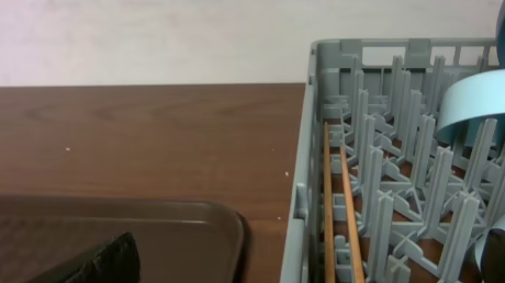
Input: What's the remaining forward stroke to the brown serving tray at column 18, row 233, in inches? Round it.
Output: 7 inches
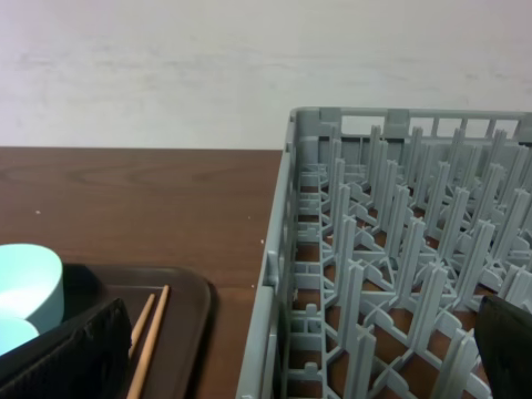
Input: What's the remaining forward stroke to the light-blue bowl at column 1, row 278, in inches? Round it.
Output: 7 inches
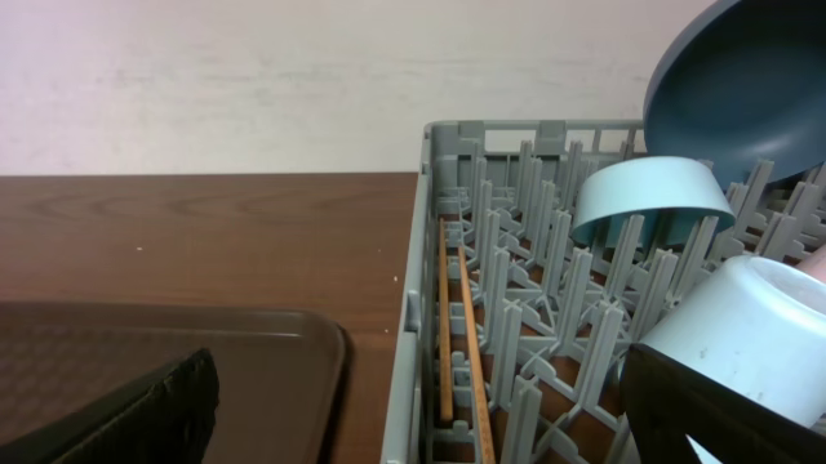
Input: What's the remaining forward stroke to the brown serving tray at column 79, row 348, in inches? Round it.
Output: 7 inches
